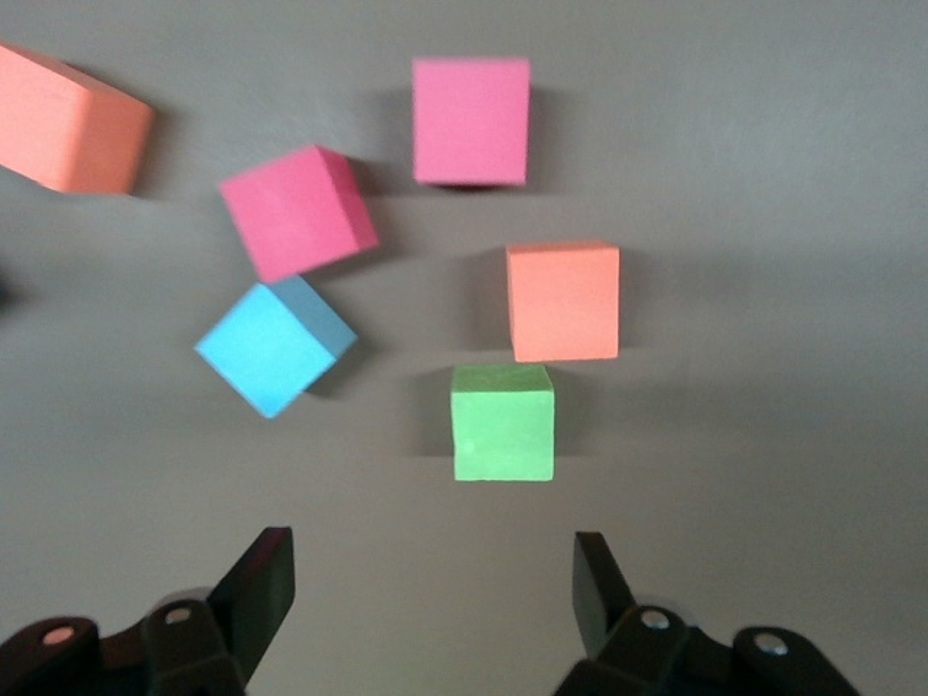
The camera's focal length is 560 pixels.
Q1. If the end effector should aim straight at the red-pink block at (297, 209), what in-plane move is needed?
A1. 83 mm left / 129 mm up

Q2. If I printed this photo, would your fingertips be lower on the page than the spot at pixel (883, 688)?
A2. no

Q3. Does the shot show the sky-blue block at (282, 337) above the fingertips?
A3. yes

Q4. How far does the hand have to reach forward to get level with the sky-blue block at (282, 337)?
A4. 169 mm

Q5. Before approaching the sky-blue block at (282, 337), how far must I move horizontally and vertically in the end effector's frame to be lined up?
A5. 99 mm left / 58 mm up

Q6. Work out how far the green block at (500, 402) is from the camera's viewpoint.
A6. 335 mm

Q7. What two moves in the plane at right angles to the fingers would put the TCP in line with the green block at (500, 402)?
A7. 29 mm right / 18 mm up

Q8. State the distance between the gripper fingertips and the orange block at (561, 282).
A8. 192 mm

